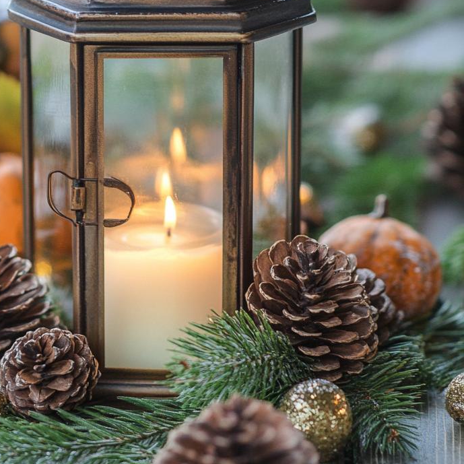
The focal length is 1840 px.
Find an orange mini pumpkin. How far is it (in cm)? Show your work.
Pixel: (392, 256)
Edge pixels: (347, 217), (437, 297)
Size in pixels = sqrt((437 - 347)^2 + (297 - 217)^2) = 120 px
True size ≈ 5.8 cm
Distance = focal length * true size / size in pixels = 1840 * 5.8 / 120 = 88.9 cm
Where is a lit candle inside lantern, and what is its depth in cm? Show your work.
Pixel: (160, 279)
Edge pixels: (122, 366), (190, 205)
Size in pixels = sqrt((190 - 122)^2 + (366 - 205)^2) = 175 px
True size ≈ 7.8 cm
Distance = focal length * true size / size in pixels = 1840 * 7.8 / 175 = 82.0 cm
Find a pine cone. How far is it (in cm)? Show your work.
Pixel: (316, 306)
Edge pixels: (271, 246), (361, 369)
Size in pixels = sqrt((361 - 271)^2 + (369 - 246)^2) = 152 px
True size ≈ 6.7 cm
Distance = focal length * true size / size in pixels = 1840 * 6.7 / 152 = 81.1 cm
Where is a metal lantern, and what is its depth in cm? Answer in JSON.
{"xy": [159, 87], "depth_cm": 81.8}
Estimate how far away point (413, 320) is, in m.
0.888
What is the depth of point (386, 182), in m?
1.091
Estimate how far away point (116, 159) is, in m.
0.812
